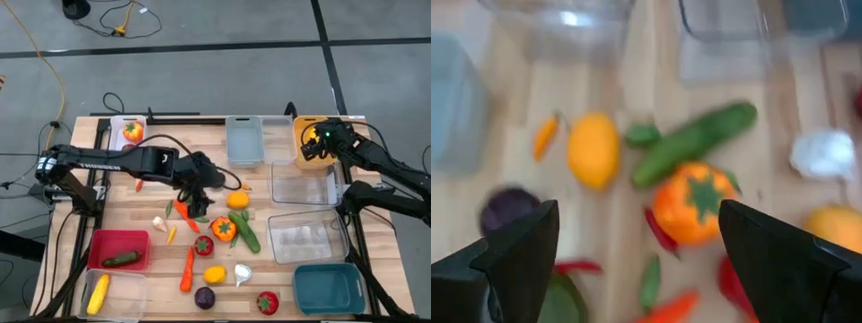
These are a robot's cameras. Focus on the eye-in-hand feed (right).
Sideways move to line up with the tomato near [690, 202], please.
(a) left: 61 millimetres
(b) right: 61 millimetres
(b) right: 61 millimetres
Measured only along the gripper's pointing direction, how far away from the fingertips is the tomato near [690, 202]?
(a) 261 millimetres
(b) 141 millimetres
(b) 141 millimetres
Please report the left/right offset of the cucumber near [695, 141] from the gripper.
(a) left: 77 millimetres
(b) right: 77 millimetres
(b) right: 77 millimetres
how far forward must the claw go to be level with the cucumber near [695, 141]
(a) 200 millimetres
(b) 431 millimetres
(a) 200 millimetres
